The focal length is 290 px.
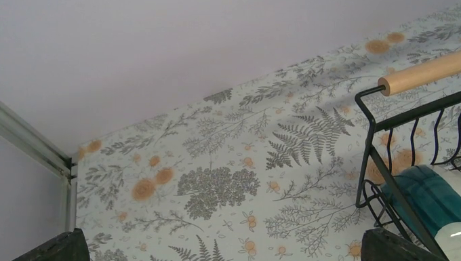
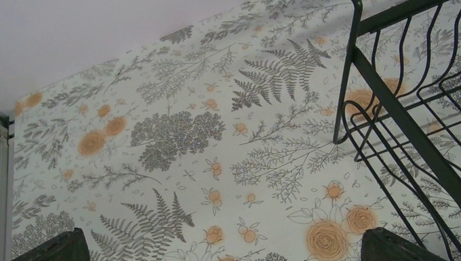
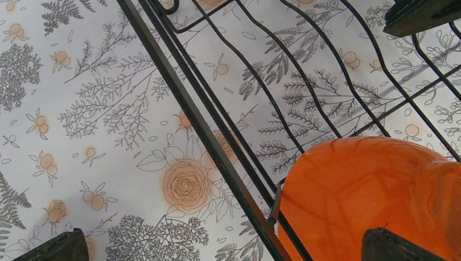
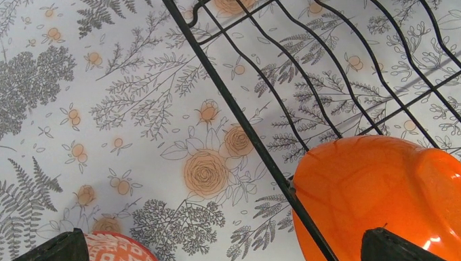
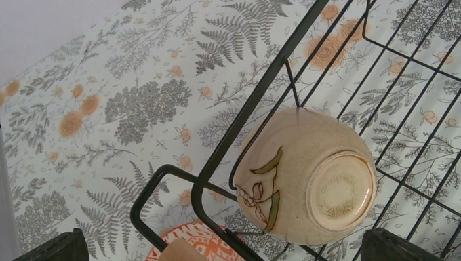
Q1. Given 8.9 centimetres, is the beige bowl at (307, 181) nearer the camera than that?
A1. no

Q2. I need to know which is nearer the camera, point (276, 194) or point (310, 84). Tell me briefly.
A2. Point (276, 194).

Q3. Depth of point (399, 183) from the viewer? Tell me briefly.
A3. The camera is 28.8 centimetres from point (399, 183).

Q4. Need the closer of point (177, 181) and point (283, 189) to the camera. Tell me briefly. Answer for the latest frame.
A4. Should be point (283, 189).

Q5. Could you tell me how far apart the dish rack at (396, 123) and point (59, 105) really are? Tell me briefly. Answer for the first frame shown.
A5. I get 49.4 centimetres.

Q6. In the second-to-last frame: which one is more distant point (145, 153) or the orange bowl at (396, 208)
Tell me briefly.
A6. Farther: point (145, 153)

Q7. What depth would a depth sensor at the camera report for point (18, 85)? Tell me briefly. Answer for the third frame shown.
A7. About 26.1 centimetres from the camera.

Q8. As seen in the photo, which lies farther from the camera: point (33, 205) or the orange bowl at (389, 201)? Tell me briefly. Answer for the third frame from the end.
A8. I think point (33, 205).

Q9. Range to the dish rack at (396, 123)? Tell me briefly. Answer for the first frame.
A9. Around 28.5 centimetres.

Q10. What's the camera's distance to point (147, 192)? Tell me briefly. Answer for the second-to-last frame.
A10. The depth is 25.9 centimetres.

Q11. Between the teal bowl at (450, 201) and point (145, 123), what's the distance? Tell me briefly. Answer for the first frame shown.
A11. It comes to 47.4 centimetres.

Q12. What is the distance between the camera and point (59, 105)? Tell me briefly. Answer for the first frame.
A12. 48.6 centimetres, roughly.

